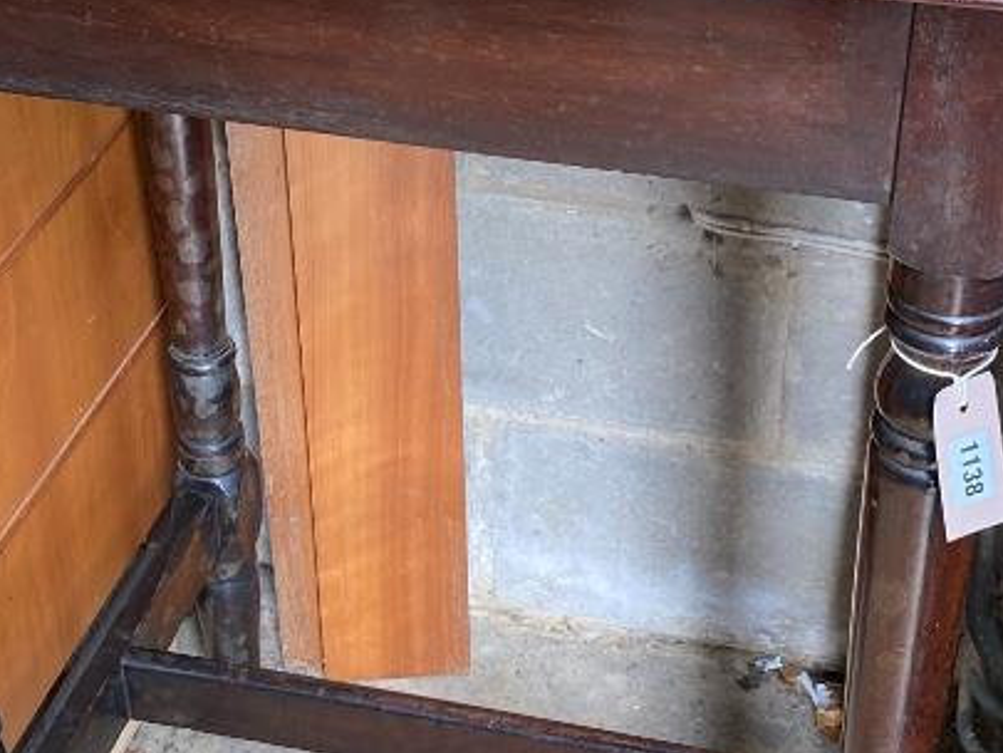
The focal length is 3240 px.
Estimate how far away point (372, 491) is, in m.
1.901
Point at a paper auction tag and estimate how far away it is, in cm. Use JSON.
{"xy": [969, 454], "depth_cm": 123.6}
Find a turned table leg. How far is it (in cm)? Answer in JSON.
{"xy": [910, 610], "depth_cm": 128.2}
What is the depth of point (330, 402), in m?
1.872
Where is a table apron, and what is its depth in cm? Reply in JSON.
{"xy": [365, 45], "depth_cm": 121.6}
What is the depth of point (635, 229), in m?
1.791
